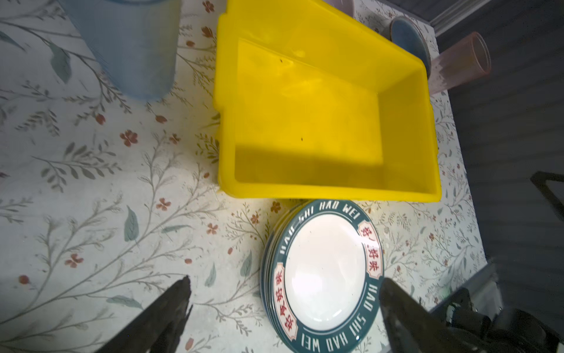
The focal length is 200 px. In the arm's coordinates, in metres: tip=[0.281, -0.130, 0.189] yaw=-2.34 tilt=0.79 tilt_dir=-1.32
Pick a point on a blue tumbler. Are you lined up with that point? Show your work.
Blue tumbler: at (128, 31)
Where the gripper would land if lowered vertically: (213, 245)
Gap right in the image ≈ -0.083 m
Gap up in the image ≈ 0.149 m
Image right, in the arm's axes = (cos(yaw), sin(yaw)) = (cos(-2.34), sin(-2.34)) = (-0.696, -0.718)
Image up, in the arm's axes = (-sin(yaw), cos(yaw)) = (0.718, -0.696)
Move = gap right × image right + gap up × image up = -0.083 × (-0.696, -0.718) + 0.149 × (0.718, -0.696) = (0.165, -0.044) m
New position = tip + move = (0.281, -0.130) + (0.165, -0.044) = (0.446, -0.174) m
Length of the move = √(0.165² + (-0.044)²) = 0.171 m
Lined up (within 0.02 m)? 0.171 ≥ 0.02, so no
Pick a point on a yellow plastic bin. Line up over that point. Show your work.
Yellow plastic bin: at (322, 103)
Where the gripper would land if lowered vertically: (213, 245)
Gap right in the image ≈ 0.176 m
Gap up in the image ≈ 0.221 m
Image right, in the arm's axes = (cos(yaw), sin(yaw)) = (cos(-2.34), sin(-2.34)) = (-0.696, -0.718)
Image up, in the arm's axes = (-sin(yaw), cos(yaw)) = (0.718, -0.696)
Move = gap right × image right + gap up × image up = 0.176 × (-0.696, -0.718) + 0.221 × (0.718, -0.696) = (0.036, -0.280) m
New position = tip + move = (0.281, -0.130) + (0.036, -0.280) = (0.317, -0.410) m
Length of the move = √(0.036² + (-0.280)²) = 0.282 m
Lined up to begin with (within 0.02 m)? 0.282 ≥ 0.02, so no
